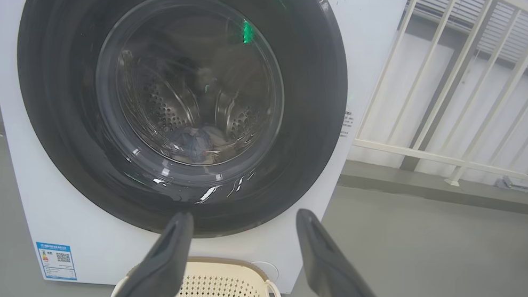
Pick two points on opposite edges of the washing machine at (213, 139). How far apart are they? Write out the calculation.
True size ~ 55.0 cm
Edge pixels: (7, 139), (352, 139)
Size in the image = 352 - 7 = 345 px
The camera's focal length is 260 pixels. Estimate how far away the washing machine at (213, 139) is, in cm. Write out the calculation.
Depth = focal length * true size / size in the image = 260 * 55.0 / 345 = 41.4 cm
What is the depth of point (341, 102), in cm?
37.7
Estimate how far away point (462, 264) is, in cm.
92.8
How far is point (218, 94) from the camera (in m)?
0.433
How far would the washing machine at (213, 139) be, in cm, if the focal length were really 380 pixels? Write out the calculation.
Depth = focal length * true size / size in the image = 380 * 55.0 / 345 = 60.6 cm
